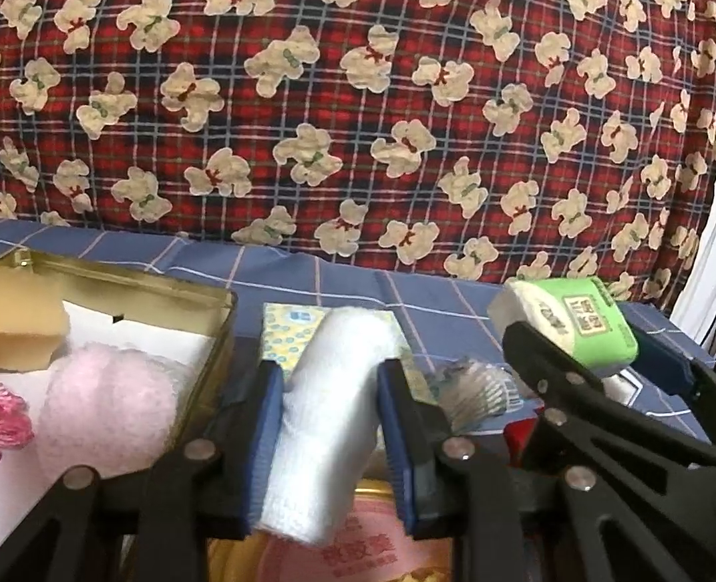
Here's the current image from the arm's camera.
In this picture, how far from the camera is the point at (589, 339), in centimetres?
16

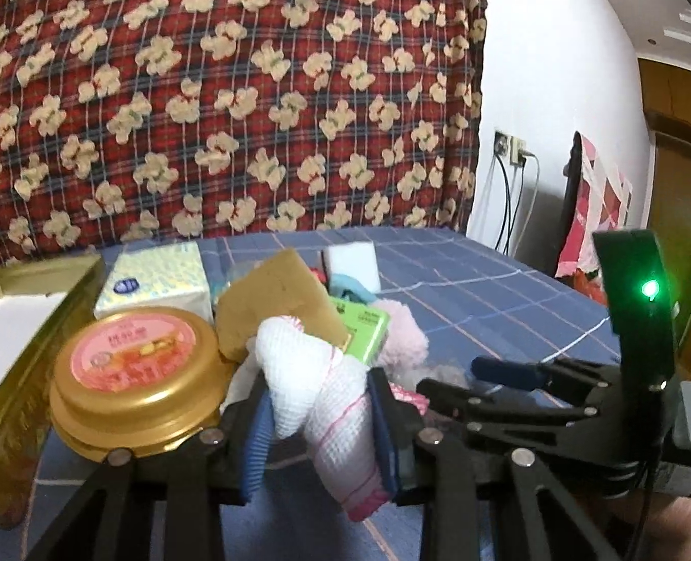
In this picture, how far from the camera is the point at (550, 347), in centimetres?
28

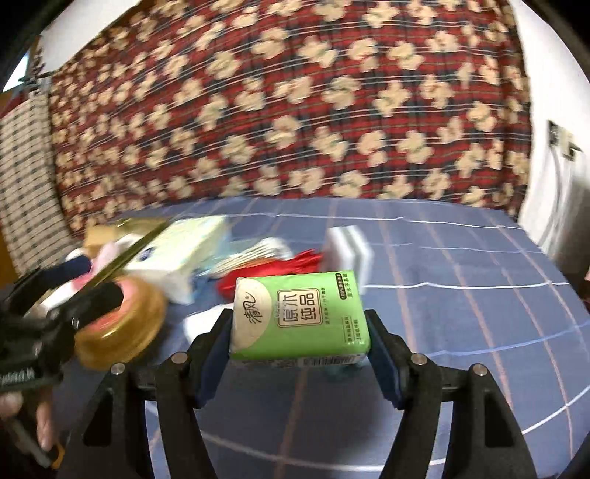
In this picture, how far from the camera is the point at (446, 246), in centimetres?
29

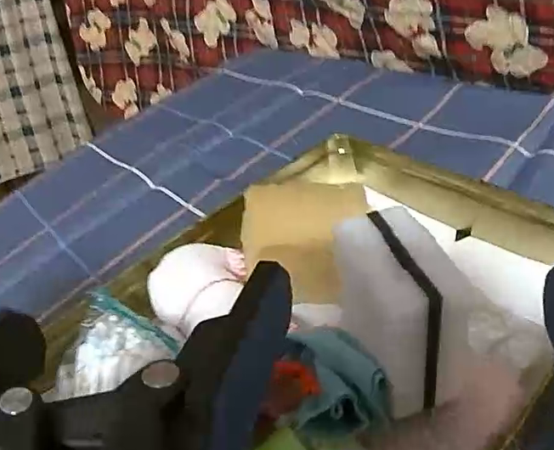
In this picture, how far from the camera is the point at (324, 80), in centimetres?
52

